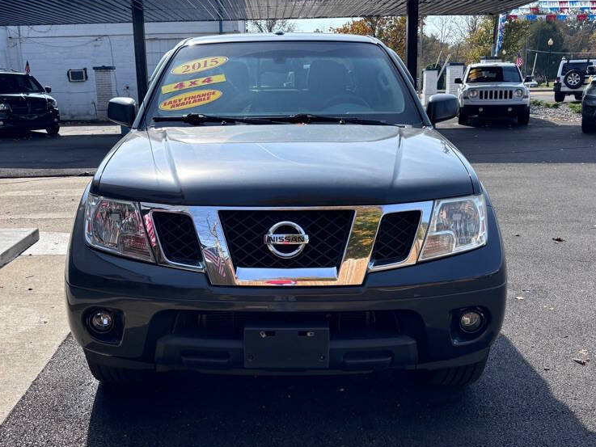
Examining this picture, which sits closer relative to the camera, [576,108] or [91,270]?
[91,270]

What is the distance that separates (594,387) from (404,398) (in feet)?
3.23

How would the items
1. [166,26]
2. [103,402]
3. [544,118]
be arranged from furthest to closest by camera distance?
1. [166,26]
2. [544,118]
3. [103,402]

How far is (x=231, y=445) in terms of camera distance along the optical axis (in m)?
2.79

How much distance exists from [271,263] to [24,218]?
574cm

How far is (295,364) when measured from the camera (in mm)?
2493

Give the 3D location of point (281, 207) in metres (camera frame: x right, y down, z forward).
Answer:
(-0.07, -0.06, 2.46)

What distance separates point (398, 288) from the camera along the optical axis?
2.48 metres

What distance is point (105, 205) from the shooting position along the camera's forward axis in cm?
264

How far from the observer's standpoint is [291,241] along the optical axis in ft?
8.09

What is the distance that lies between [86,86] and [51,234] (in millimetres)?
22269

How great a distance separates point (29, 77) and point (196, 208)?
18.8 m

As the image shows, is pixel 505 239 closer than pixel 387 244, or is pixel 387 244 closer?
pixel 387 244

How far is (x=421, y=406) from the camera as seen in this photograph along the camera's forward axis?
3125mm

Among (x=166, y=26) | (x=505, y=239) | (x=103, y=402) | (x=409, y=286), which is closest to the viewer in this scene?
(x=409, y=286)

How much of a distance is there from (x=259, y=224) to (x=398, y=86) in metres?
1.89

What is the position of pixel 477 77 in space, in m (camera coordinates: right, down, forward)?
(5.15, -4.21, 18.73)

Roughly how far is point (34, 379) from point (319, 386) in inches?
59.2

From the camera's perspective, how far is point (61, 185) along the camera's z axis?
31.6 ft

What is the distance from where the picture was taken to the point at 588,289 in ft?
15.9

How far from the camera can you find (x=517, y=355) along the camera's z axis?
12.2ft

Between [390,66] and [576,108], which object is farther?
[576,108]

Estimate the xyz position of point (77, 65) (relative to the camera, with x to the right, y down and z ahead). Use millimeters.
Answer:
(-9434, -6738, 27118)
